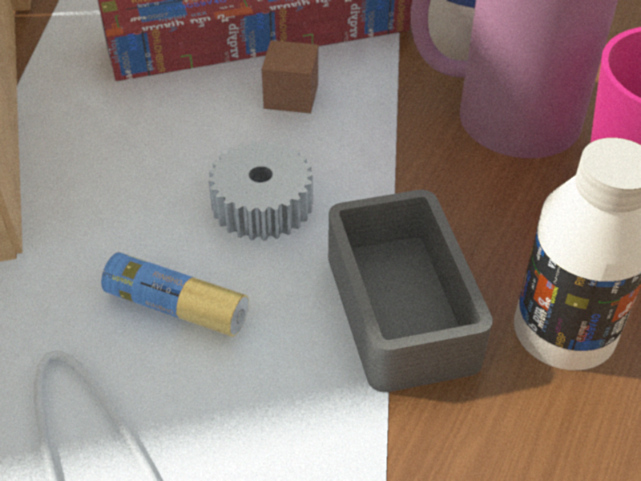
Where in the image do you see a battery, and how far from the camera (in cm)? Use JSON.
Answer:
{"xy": [175, 293], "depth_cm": 42.8}

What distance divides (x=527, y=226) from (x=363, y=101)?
135 mm

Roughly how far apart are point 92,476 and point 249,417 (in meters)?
0.07

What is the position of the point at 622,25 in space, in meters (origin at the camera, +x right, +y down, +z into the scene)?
(0.205, -0.146, 0.616)

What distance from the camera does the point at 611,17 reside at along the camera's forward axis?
0.47 metres

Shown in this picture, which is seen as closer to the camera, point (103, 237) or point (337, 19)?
point (103, 237)

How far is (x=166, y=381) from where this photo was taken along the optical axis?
417 millimetres

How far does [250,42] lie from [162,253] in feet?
0.57

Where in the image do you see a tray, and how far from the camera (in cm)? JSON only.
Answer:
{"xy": [406, 291], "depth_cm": 45.1}

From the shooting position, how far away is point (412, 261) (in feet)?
1.52

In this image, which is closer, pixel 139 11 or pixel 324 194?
pixel 324 194

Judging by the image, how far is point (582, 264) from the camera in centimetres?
37.3

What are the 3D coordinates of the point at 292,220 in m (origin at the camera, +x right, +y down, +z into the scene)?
(-0.015, -0.011, 0.480)

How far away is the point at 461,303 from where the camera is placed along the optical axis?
1.395ft

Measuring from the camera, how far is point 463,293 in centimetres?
42.0

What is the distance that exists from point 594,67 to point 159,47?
10.18 inches

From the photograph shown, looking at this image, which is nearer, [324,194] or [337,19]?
[324,194]

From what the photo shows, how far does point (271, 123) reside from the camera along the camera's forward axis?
54.3 cm

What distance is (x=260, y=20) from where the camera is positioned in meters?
0.57
